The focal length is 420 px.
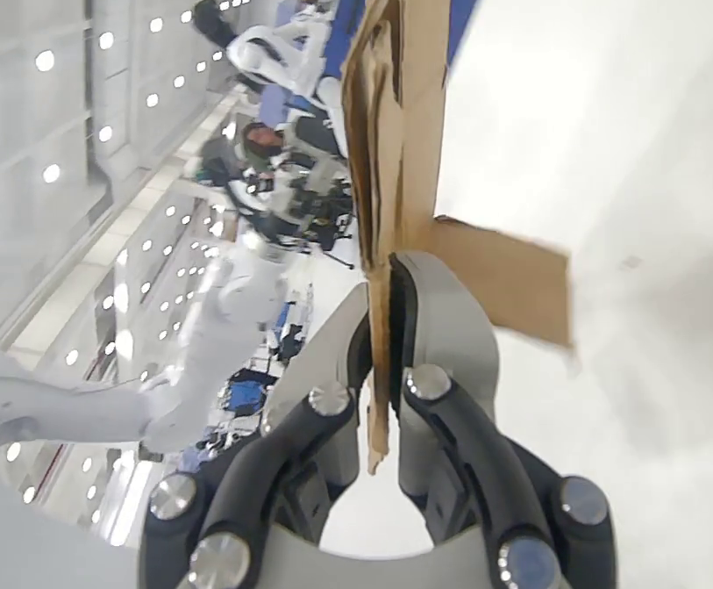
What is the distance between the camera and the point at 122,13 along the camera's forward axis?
18.132ft

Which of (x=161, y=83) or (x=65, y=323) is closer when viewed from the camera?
(x=65, y=323)

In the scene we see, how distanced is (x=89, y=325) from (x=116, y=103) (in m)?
3.200

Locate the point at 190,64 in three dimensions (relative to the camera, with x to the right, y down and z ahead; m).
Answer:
(-2.717, -3.836, 6.936)

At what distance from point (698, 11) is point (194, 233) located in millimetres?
7097

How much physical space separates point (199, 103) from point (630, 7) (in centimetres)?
802.3

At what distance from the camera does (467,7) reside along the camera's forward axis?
1232 mm

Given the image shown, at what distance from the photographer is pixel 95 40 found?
5.307 meters

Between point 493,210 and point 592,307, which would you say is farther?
point 493,210

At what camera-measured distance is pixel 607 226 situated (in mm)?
263

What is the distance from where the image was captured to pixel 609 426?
23.1 cm

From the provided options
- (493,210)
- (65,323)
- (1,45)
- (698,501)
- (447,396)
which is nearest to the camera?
(447,396)

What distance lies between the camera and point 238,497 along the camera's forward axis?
6.9cm

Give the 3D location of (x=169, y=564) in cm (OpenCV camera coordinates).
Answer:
(-2.8, 4.2, 6.5)

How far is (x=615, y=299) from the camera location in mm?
246

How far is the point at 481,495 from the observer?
68 mm

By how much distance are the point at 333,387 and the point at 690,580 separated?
0.202m

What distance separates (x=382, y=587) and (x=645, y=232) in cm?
25.4

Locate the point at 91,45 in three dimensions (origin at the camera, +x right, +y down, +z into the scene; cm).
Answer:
(-339.0, -320.2, 527.1)

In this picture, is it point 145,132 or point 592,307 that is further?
point 145,132

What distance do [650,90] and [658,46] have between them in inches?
1.23

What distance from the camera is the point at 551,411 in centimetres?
27.7

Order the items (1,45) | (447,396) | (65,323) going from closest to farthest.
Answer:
(447,396), (1,45), (65,323)
